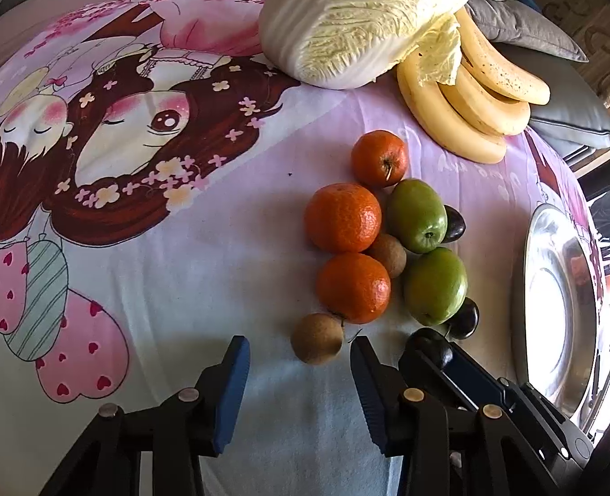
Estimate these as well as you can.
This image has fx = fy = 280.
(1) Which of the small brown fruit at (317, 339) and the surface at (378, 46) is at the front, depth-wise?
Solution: The small brown fruit at (317, 339) is nearer.
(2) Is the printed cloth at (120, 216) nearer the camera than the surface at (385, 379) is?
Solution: No
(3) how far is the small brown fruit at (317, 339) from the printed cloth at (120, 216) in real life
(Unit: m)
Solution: Best guess: 0.127 metres.
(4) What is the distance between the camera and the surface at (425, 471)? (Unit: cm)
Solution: Somewhere near 4.3 centimetres.
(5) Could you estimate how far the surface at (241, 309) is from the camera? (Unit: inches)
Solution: 5.2 inches from the camera.
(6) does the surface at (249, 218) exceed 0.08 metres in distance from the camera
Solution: Yes
